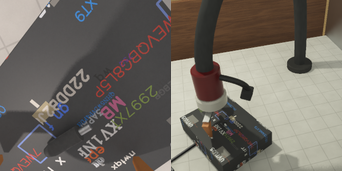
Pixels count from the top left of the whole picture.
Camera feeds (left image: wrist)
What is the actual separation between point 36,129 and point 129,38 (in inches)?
3.80

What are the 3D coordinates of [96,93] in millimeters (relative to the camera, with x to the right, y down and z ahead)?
(8, 6, 107)

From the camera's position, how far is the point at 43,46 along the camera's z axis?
98 mm

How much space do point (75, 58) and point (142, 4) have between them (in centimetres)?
5.3

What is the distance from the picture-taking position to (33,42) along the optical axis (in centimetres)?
9.7

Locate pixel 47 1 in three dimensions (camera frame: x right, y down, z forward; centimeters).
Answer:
(-3.5, -7.7, 13.4)

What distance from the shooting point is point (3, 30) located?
139mm

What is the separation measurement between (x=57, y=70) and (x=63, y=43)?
1.9 centimetres

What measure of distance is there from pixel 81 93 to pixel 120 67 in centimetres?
3.4

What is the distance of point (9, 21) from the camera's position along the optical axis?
13.7 centimetres

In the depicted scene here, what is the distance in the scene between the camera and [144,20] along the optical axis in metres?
0.096

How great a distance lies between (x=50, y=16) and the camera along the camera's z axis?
0.094 metres

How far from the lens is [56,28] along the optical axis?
9.6 centimetres

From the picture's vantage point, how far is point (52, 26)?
0.312 ft
